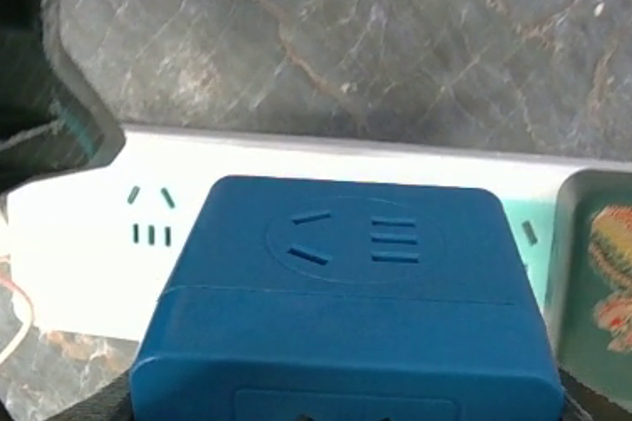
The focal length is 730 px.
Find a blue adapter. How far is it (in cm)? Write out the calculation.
Location: (349, 393)
Endpoints: (134, 396), (559, 416)
Apparent size = sqrt((559 - 134)^2 + (416 - 396)^2) = 425 px
Real size ≈ 5.8 cm
Depth = focal length * real size / apparent size = 730 * 5.8 / 425 = 10.0 cm
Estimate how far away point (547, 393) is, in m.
0.10
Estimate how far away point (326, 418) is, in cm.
9.9
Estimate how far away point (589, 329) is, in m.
0.18
